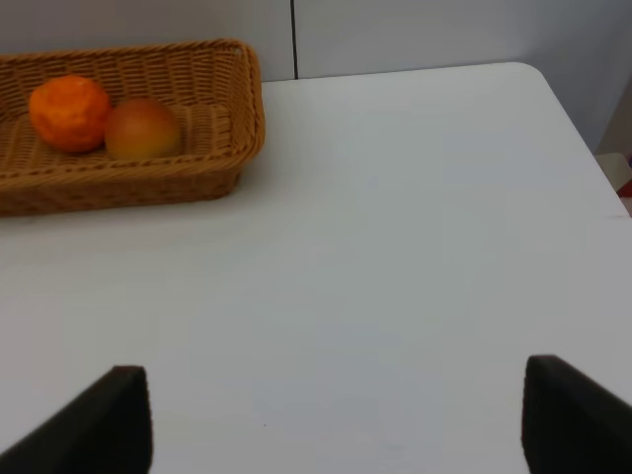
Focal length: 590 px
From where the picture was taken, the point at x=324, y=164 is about 0.585 metres away.
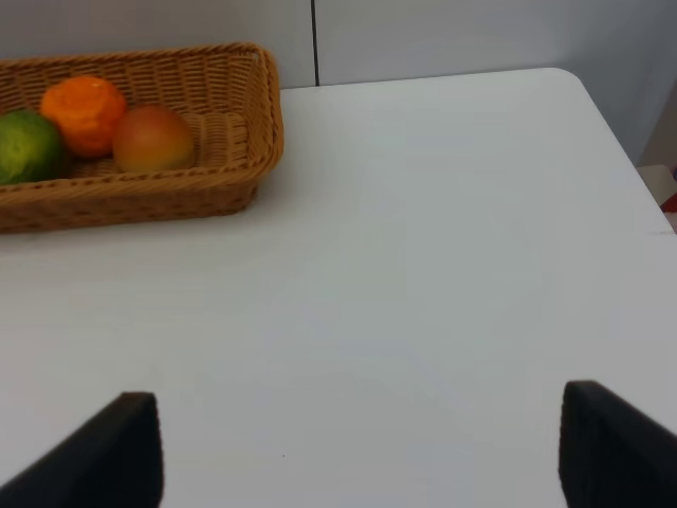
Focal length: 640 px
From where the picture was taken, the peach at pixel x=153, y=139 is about 0.529 metres away.
